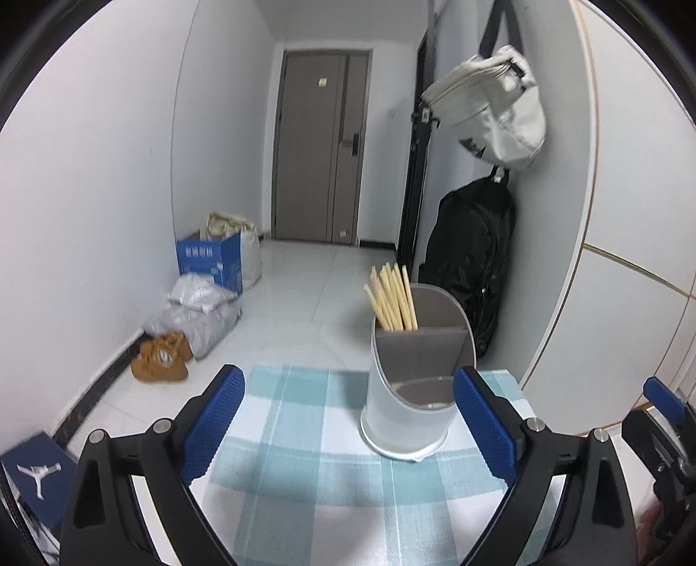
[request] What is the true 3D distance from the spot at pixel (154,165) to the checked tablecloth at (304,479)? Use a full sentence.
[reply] The 3D distance between the spot at pixel (154,165) and the checked tablecloth at (304,479) comes to 1.289 m.
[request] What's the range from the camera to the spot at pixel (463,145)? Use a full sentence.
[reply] The range from the camera to the spot at pixel (463,145) is 0.469 m.
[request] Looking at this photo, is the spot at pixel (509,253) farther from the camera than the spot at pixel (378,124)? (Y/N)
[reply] N
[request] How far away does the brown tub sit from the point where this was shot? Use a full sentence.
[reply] There isn't a brown tub in this view.
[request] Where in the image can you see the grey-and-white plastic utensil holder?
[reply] (411,392)
